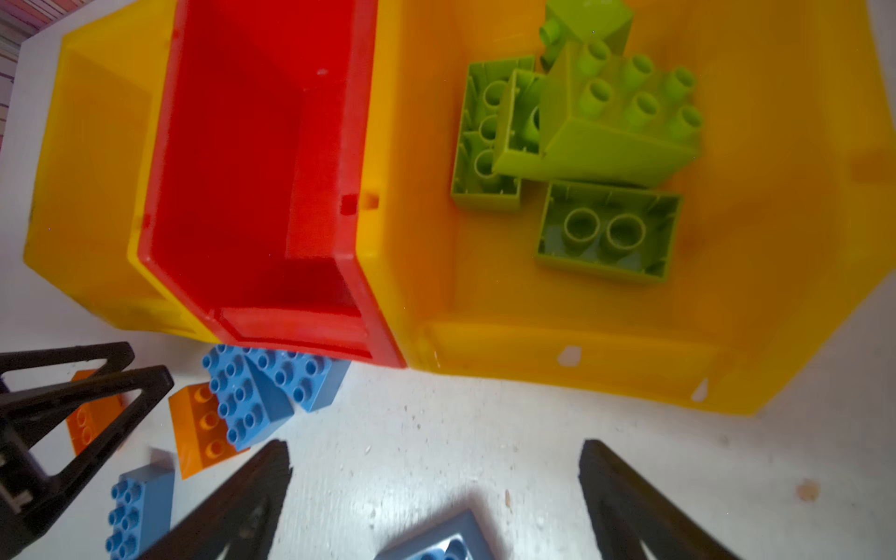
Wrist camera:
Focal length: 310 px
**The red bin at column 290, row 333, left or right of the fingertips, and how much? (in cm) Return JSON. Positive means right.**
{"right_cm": -7.6}

